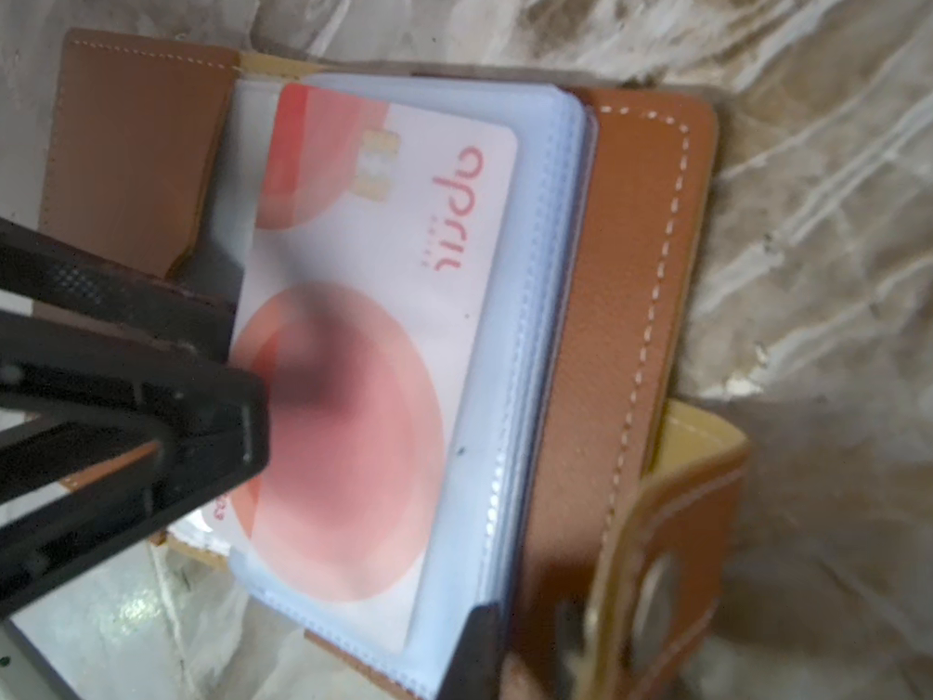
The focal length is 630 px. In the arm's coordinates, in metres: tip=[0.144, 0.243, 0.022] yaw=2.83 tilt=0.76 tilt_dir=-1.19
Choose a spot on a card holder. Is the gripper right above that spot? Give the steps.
Card holder: at (633, 268)
Going straight down, the gripper lands at: (524, 635)
Offset right in the picture ≈ 0.019 m
Offset up in the picture ≈ 0.052 m
Picture right, in the arm's axes = (cos(yaw), sin(yaw)) = (cos(2.83), sin(2.83)) = (-0.952, 0.307)
Picture up, in the arm's axes = (-sin(yaw), cos(yaw)) = (-0.307, -0.952)
Move = offset right · picture right + offset up · picture up = 0.019 · (-0.952, 0.307) + 0.052 · (-0.307, -0.952) = (-0.034, -0.044) m
Goal = tip + move = (0.144, 0.243) + (-0.034, -0.044) = (0.110, 0.199) m
Length of the move = √((-0.034)² + (-0.044)²) = 0.056 m
Lined up (within 0.02 m)? 0.056 ≥ 0.02, so no
